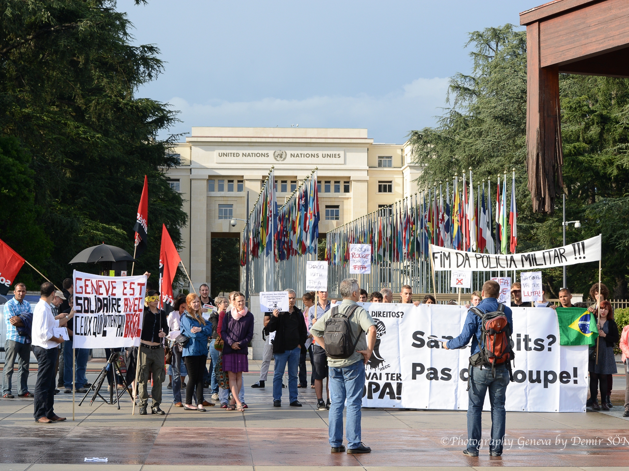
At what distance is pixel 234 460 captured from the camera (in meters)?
7.76

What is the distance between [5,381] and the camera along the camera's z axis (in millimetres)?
13074

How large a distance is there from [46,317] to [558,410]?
7673 mm

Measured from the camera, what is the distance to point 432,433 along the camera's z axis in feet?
32.2

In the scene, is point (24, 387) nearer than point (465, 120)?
Yes

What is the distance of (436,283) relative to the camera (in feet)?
95.0

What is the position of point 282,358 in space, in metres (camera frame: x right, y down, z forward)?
(-0.52, 2.01, 12.66)

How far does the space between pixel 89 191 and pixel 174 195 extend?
7.53m

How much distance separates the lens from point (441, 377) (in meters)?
12.0

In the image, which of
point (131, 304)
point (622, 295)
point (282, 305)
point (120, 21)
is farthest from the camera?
point (622, 295)

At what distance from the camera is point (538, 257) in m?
12.3

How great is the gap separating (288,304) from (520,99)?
2854cm

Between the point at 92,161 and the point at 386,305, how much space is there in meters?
32.3

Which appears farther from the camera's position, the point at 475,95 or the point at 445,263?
the point at 475,95

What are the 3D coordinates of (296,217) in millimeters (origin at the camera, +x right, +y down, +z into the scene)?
(-594, -609, 25783)

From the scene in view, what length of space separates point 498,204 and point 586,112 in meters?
17.8

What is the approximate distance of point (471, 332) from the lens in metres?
8.16

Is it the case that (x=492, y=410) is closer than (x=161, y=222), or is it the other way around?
(x=492, y=410)

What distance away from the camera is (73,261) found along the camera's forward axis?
16371 millimetres

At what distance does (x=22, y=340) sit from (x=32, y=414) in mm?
2123

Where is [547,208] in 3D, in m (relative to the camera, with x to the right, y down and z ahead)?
(1.36, -0.16, 4.54)

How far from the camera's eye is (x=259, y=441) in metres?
9.00

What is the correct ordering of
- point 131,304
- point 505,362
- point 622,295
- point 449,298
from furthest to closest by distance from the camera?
1. point 622,295
2. point 449,298
3. point 131,304
4. point 505,362
